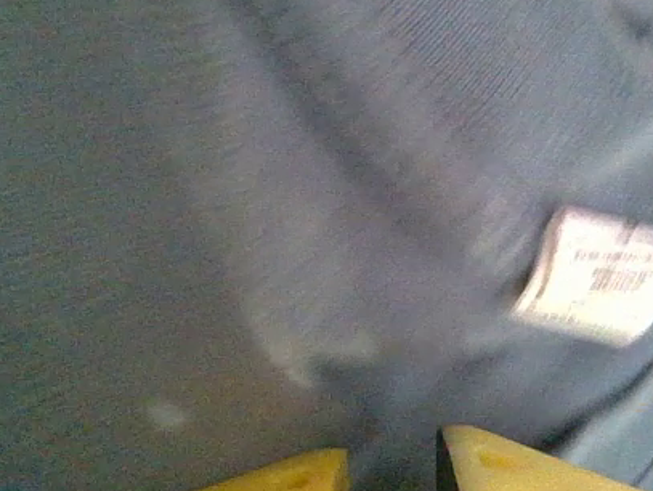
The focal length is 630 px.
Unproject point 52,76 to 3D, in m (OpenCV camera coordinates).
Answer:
(-0.031, -0.019, 0.073)

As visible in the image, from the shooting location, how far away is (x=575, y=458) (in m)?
0.14

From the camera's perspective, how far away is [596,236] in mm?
125

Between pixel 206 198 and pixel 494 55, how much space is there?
0.06m

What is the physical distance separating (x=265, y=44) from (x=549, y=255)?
70 mm

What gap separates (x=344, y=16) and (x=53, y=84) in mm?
41

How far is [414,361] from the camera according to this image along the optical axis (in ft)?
0.37

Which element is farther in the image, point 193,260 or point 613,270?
point 613,270

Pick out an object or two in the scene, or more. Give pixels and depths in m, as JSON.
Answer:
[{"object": "small white printed label", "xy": [610, 270], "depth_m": 0.128}, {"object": "shirt", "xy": [358, 130], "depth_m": 0.097}]

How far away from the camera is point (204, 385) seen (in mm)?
91

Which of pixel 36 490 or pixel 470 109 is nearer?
pixel 36 490

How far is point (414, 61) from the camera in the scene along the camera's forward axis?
10.1cm

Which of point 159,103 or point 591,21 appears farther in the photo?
point 591,21

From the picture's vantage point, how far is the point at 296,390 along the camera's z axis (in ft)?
0.33

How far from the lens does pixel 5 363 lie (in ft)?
0.25

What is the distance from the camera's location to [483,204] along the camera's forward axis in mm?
113

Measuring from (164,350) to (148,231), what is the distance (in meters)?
0.02

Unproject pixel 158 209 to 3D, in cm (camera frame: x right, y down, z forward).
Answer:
(-2.1, -0.5, 8.3)
